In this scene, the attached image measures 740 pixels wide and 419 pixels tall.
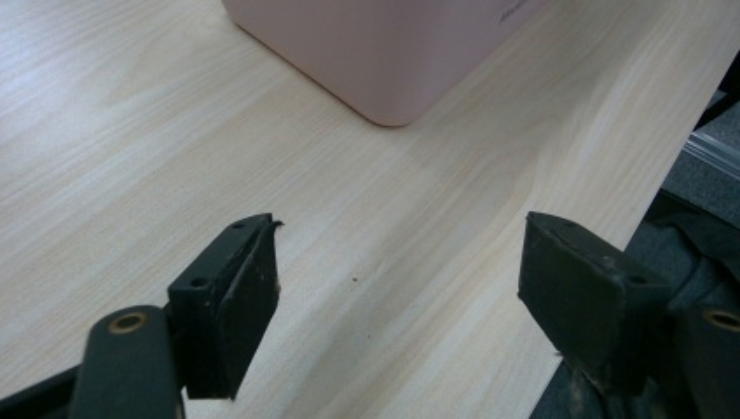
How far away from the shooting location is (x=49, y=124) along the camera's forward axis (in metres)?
0.19

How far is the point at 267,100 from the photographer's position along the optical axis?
0.671 feet

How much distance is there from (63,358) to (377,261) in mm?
124

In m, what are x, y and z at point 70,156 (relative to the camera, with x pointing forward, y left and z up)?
(0.180, 0.143, 0.026)

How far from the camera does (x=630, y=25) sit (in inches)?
10.22

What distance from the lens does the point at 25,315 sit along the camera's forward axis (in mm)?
146

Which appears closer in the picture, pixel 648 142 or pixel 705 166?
pixel 648 142

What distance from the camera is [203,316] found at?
2.62 inches

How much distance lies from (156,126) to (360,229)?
11.8 cm

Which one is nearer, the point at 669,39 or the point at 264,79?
the point at 264,79

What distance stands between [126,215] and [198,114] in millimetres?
63

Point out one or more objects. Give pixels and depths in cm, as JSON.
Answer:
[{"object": "box", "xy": [393, 53], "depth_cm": 15.8}]

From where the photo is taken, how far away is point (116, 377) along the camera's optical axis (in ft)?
0.17

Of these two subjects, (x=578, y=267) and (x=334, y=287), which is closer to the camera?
(x=578, y=267)

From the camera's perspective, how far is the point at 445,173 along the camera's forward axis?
190 millimetres

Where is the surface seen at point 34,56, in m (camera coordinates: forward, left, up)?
(0.208, 0.186, 0.085)

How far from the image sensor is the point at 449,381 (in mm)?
145

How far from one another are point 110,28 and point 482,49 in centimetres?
21.8
